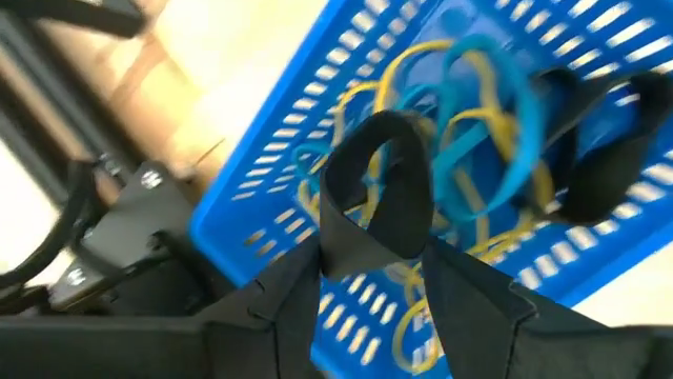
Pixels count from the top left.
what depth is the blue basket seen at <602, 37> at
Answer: approximately 10.1 cm
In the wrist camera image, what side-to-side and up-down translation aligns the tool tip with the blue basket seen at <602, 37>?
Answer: 6.9 cm right; 6.5 cm up
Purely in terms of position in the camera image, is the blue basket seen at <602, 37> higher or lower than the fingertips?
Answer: higher
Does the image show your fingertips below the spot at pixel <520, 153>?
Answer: yes
